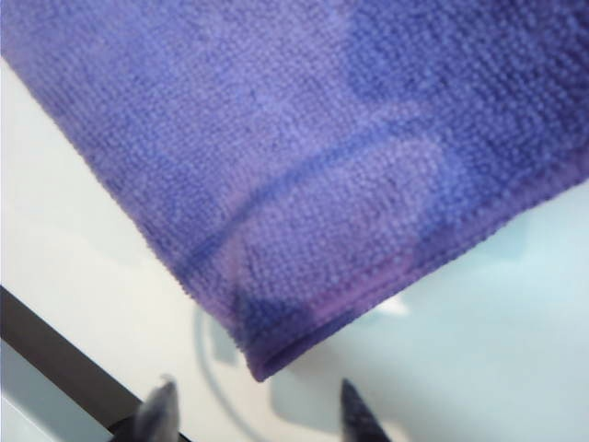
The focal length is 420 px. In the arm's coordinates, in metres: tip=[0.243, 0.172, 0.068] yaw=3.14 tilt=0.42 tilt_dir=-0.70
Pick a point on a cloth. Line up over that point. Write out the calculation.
Cloth: at (306, 154)
Where the gripper would land: (312, 308)
Error right in the image ≈ 0.000 m
Error up in the image ≈ 0.048 m
Image right, in the arm's axes = (cos(yaw), sin(yaw)) = (cos(3.14), sin(3.14)) = (-1.000, 0.002)
Image up, in the arm's axes = (-sin(yaw), cos(yaw)) = (-0.002, -1.000)
Move = error right × image right + error up × image up = 0.000 × (-1.000, 0.002) + 0.048 × (-0.002, -1.000) = (0.000, -0.048) m
Goal = tip + move = (0.243, 0.172) + (0.000, -0.048) = (0.243, 0.124) m
Distance to move = √(0.000² + (-0.048)²) = 0.048 m
Lined up before the move (within 0.02 m)? 0.048 ≥ 0.02, so no
